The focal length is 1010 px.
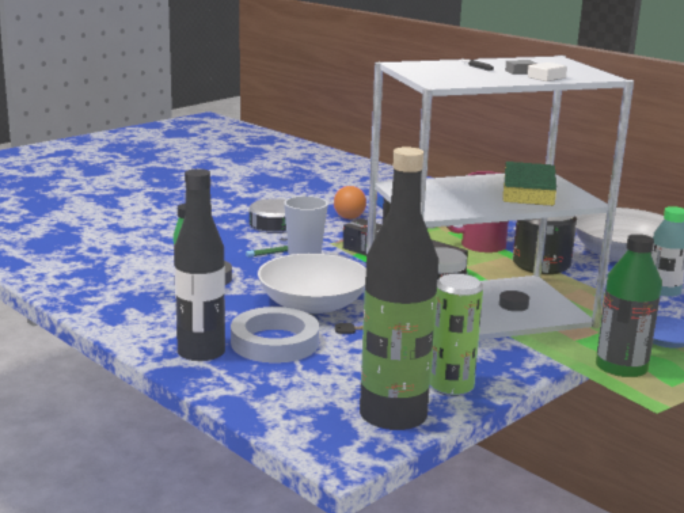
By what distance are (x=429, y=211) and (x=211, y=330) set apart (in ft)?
1.008

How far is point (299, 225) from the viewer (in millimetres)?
1475

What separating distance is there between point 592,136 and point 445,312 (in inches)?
31.98

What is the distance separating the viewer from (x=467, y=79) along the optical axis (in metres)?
1.218

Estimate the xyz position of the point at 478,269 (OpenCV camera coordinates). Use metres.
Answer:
(0.206, 0.020, 1.533)

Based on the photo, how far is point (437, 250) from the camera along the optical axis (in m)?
1.316

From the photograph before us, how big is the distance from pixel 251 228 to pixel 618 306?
675mm

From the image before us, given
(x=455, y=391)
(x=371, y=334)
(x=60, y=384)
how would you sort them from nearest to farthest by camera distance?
(x=371, y=334) < (x=455, y=391) < (x=60, y=384)

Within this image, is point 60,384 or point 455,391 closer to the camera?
point 455,391

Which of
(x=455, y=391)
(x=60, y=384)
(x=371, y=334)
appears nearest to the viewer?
(x=371, y=334)

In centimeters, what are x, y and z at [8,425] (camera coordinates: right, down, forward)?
(-73.7, 37.4, 220.4)

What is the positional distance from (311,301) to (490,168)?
2.603 feet

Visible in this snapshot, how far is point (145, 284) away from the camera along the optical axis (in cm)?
143.8

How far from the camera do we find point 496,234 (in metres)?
1.589

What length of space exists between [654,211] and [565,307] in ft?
1.528

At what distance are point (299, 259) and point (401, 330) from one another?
0.421m

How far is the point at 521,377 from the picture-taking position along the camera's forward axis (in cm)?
121.5

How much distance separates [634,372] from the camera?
1224mm

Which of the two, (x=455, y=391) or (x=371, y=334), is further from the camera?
(x=455, y=391)

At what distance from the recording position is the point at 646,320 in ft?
3.938

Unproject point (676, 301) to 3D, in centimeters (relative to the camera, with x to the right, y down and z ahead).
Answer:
(47.3, 6.4, 144.4)

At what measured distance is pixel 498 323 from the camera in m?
1.337
